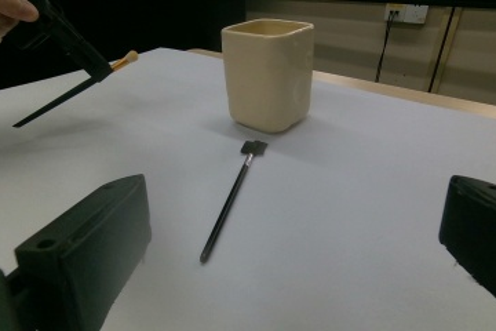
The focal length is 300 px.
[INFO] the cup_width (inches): 4
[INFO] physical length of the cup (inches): 5
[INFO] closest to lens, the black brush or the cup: black brush
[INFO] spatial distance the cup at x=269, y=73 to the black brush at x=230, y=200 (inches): 5
